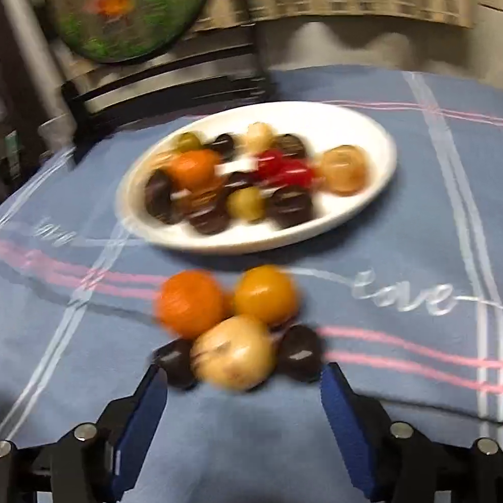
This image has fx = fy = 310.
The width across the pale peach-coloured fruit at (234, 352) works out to 4.6 centimetres.
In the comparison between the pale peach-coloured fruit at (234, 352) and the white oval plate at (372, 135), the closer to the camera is the pale peach-coloured fruit.
